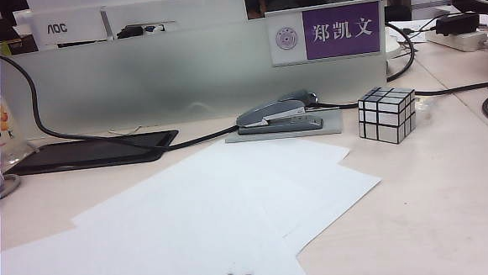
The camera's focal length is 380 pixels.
**Give me the width of the silver cube, please. Round it. Reply in plain English.**
About 8 centimeters.

**Which is at a greater distance from the camera, the paper sheets or the silver cube? Reply in plain English.**
It would be the silver cube.

